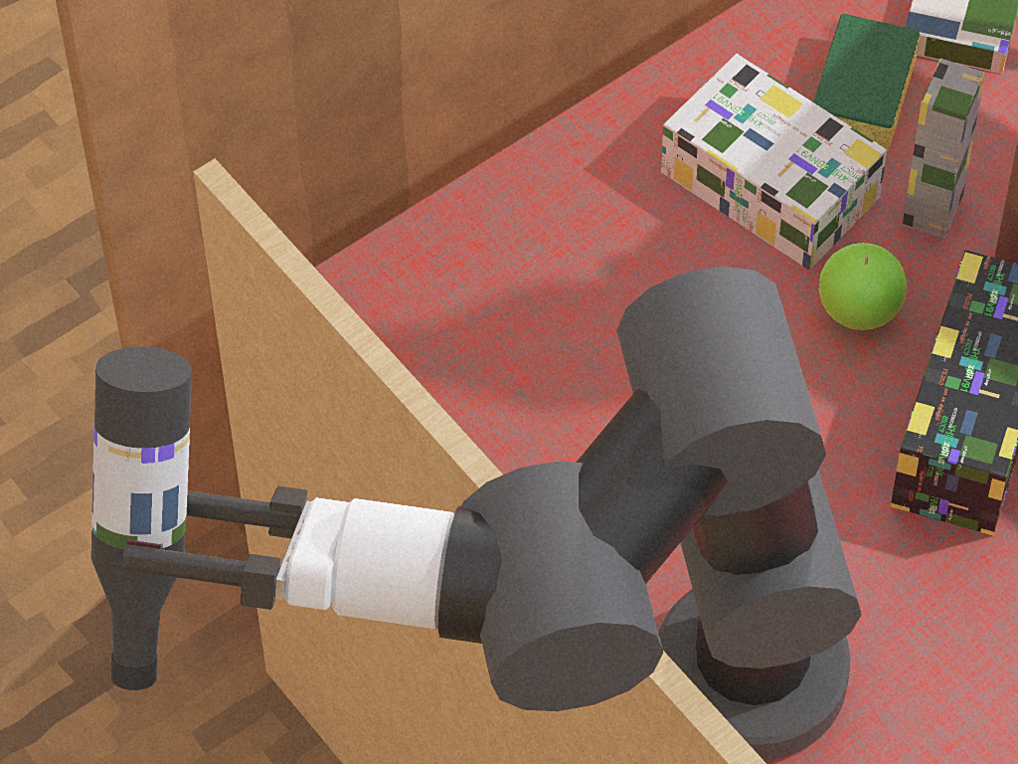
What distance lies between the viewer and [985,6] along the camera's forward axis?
2800mm

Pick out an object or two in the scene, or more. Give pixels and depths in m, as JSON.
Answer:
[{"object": "box", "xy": [966, 404], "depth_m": 2.514}]

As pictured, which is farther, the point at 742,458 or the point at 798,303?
the point at 798,303

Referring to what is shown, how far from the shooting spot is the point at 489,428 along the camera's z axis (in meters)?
2.609

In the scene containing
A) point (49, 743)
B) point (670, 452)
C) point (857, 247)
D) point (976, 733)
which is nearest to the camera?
point (670, 452)

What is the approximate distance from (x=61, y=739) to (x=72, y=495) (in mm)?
268

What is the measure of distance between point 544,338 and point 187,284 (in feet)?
1.360

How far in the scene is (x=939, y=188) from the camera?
8.704 feet

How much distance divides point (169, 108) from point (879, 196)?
58.5cm

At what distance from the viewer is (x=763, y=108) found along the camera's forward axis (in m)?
2.696

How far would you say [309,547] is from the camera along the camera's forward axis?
6.897 feet

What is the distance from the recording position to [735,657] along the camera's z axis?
232.5 centimetres

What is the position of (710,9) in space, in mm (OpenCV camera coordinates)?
(192, -356, 3184)

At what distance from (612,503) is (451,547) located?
10.4 centimetres

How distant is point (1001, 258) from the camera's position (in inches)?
105.50

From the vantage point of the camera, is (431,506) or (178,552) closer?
(178,552)

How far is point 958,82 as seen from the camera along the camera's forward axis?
8.480 ft

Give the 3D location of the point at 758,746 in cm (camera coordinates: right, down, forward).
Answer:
(18.1, 26.5, 242.5)
